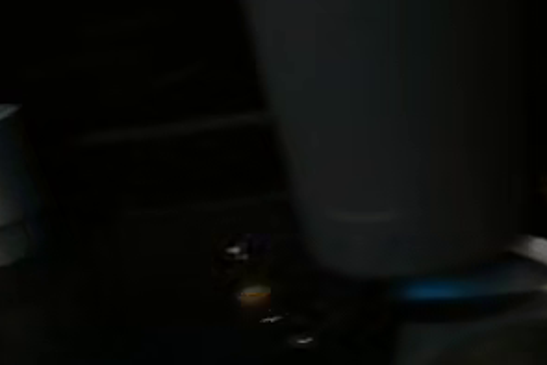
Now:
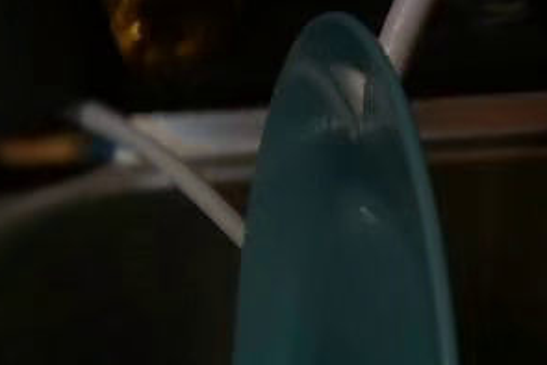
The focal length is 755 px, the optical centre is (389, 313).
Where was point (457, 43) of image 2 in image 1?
out of view
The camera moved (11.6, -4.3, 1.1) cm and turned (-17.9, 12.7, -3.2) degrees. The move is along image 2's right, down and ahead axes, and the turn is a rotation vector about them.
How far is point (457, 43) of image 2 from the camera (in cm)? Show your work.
Match in image 1: out of view, so can't triangulate
Depth by eye ≈ 33.2 cm
